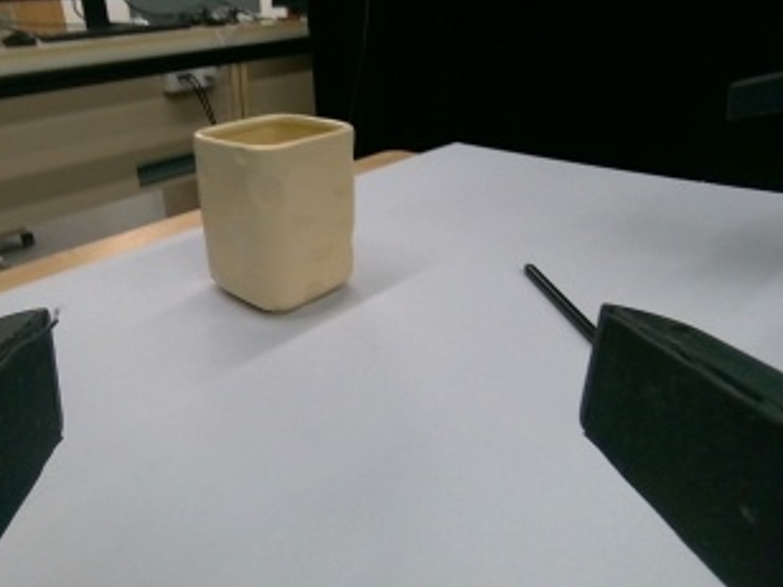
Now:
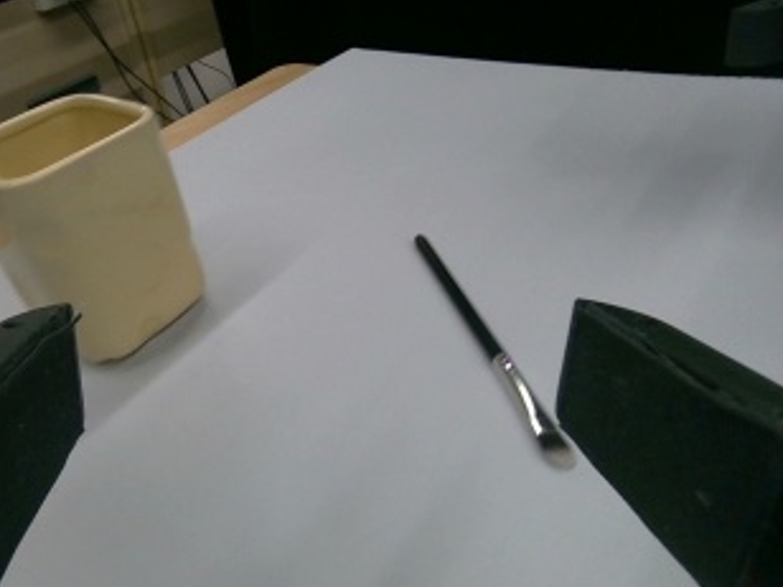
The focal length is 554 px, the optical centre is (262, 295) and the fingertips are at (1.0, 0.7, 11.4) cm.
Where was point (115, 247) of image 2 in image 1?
[309, 215]
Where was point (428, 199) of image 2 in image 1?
[532, 245]
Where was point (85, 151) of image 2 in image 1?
[311, 138]
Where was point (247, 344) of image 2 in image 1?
[388, 316]
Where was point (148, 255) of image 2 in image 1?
[326, 230]
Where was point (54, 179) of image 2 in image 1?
[290, 151]
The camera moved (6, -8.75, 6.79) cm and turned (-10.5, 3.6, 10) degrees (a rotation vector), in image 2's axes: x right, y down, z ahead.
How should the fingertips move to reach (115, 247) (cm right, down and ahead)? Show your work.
Same point in image 1: (309, 215)
Lens distortion: small
Without the rotation = (309, 215) rotated by (10.5, -3.6, -10) degrees = (251, 104)
Parallax in y = 104 - 247 = -143 px
Pixels from centre = 104 - 295 = -191 px
Depth = (focal length * move down - pixels from centre * move ahead) / parallax = (554 * (-8.75) - (-191) * 6.79) / (-143) = (-4847.5 - (-1296.89)) / (-143) = -3550.61 / (-143) = 24.8 cm
Right of the camera = (x - centre x) * depth / focal length = (115 - 262) * 24.8 / 554 = -6.6 cm
Down from the camera = (y - centre y) * depth / focal length = (247 - 295) * 24.8 / 554 = -2.1 cm
Offset = (right, down, depth) - fingertips = (-6.6, -2.1, 24.8) - (1.0, 0.7, 11.4) = (-7.6, -2.8, 13.4) cm
If I closed now, would that point be between the fingertips? no
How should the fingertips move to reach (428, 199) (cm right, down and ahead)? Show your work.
Same point in image 1: (532, 245)
Lens distortion: small
Without the rotation = (532, 245) rotated by (10.5, -3.6, -10) degrees = (479, 99)
Parallax in y = 99 - 199 = -100 px
Pixels from centre = 99 - 295 = -196 px
Depth = (focal length * move down - pixels from centre * move ahead) / parallax = (554 * (-8.75) - (-196) * 6.79) / (-100) = (-4847.5 - (-1330.84)) / (-100) = -3516.66 / (-100) = 35.2 cm
Right of the camera = (x - centre x) * depth / focal length = (428 - 262) * 35.2 / 554 = 10.5 cm
Down from the camera = (y - centre y) * depth / focal length = (199 - 295) * 35.2 / 554 = -6.1 cm
Offset = (right, down, depth) - fingertips = (10.5, -6.1, 35.2) - (1.0, 0.7, 11.4) = (9.5, -6.8, 23.8) cm
If I closed now, would that point be between the fingertips? no
